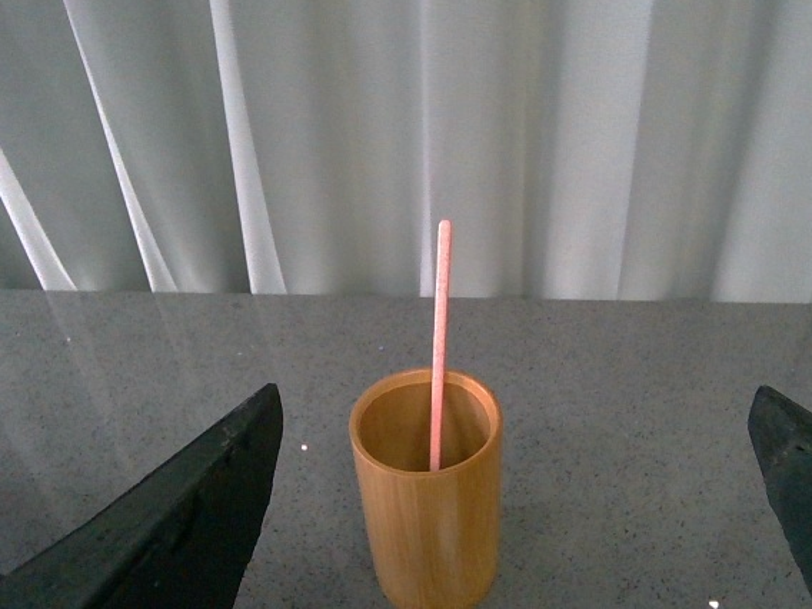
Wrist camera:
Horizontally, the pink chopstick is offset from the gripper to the left.
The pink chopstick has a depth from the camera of 33.3 cm.
